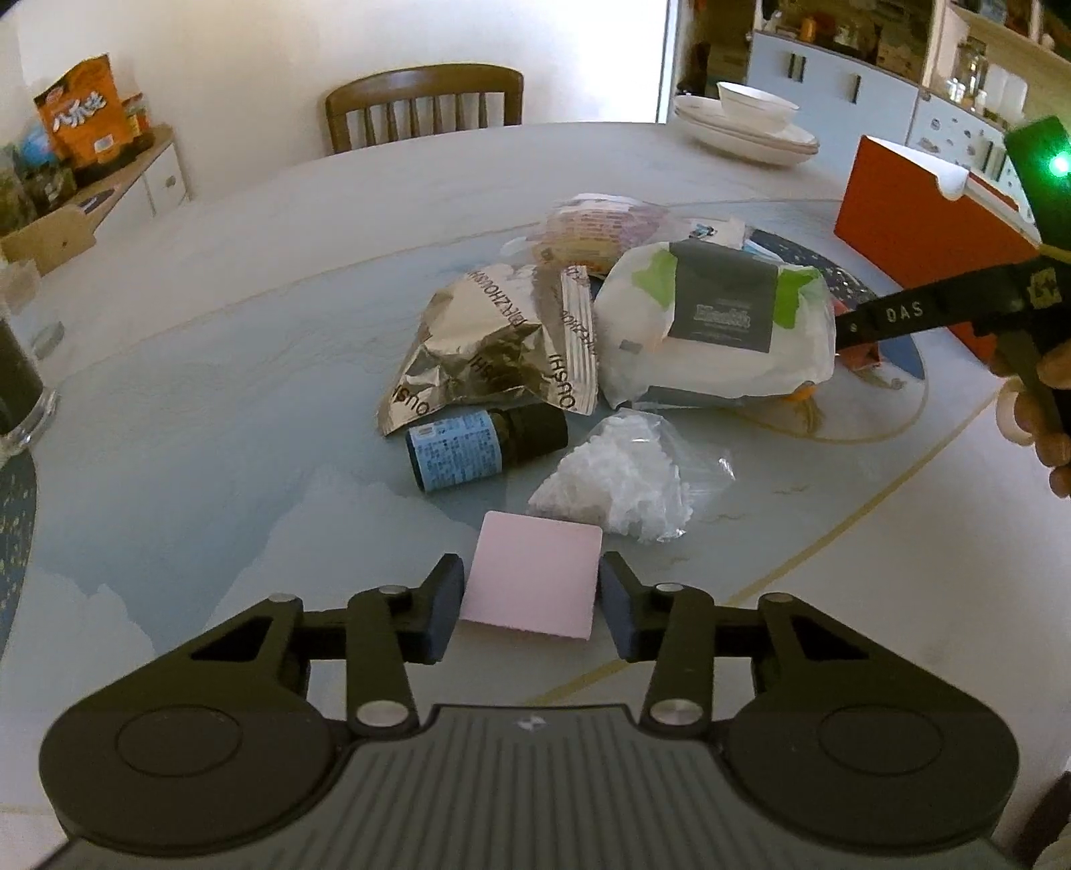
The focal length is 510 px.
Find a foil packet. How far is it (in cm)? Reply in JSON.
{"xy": [503, 333], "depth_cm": 19.9}
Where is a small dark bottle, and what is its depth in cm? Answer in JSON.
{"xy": [452, 451], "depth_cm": 18.3}
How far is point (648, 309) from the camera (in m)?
0.20
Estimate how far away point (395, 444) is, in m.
0.21
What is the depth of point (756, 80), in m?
1.90
